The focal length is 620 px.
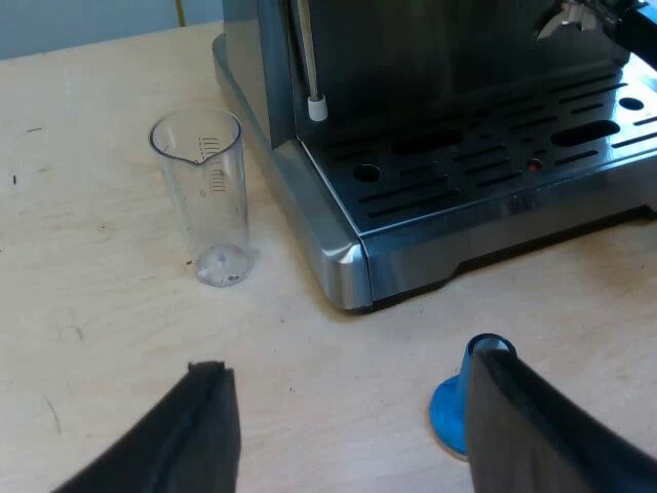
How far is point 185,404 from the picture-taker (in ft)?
0.311

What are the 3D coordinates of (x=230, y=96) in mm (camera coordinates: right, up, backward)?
(-93, 145, -545)

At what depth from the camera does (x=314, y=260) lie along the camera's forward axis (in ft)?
1.324

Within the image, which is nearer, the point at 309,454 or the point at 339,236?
the point at 309,454

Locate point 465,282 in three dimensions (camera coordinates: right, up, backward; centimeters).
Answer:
(9.0, -1.5, -43.4)

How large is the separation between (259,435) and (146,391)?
0.250 ft

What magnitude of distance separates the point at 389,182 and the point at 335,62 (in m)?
0.090

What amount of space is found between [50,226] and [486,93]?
0.351 m

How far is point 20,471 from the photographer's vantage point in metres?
0.343

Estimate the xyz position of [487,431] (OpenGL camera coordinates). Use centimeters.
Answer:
(2.6, -2.9, -10.8)

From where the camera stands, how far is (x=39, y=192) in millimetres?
504

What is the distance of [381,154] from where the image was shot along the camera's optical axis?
442 mm

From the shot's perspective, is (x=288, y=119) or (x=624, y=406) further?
(x=288, y=119)

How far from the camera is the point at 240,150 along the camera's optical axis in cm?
37.2

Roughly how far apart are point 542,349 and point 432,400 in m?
0.086

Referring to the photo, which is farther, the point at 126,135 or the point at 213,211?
the point at 126,135

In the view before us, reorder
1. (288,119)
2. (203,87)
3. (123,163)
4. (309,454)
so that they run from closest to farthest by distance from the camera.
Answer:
(309,454) → (288,119) → (123,163) → (203,87)

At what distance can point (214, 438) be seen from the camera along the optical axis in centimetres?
9.8

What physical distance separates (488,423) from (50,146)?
534mm

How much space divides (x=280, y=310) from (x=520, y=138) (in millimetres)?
214

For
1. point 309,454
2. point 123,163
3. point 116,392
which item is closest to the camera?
point 309,454

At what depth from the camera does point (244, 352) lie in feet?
1.297

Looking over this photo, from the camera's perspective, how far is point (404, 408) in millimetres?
368
